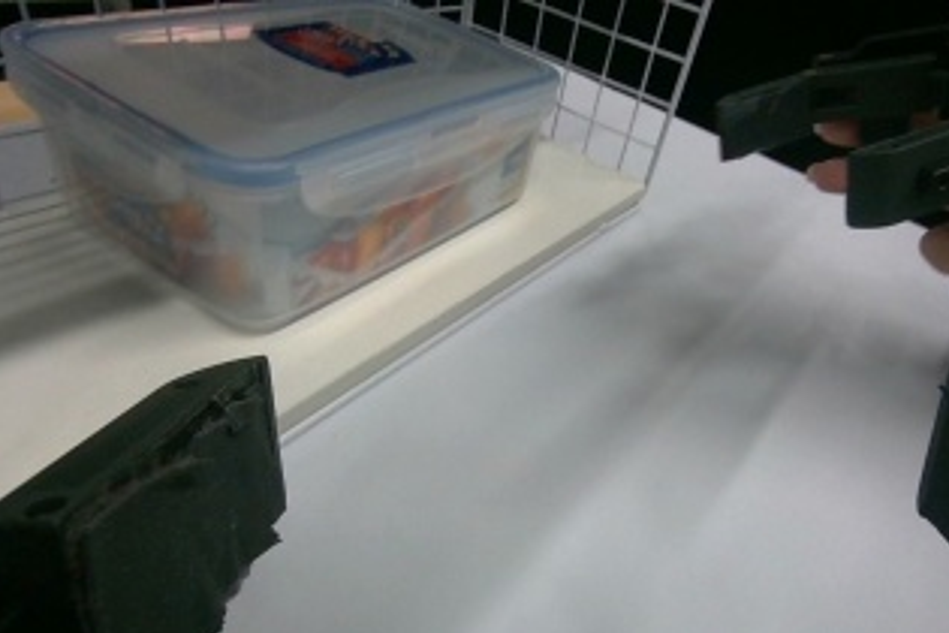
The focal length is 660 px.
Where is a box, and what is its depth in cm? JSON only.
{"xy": [287, 140], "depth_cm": 20.5}
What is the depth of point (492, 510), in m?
0.216
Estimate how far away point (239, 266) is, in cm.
21.6
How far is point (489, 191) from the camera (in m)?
0.314
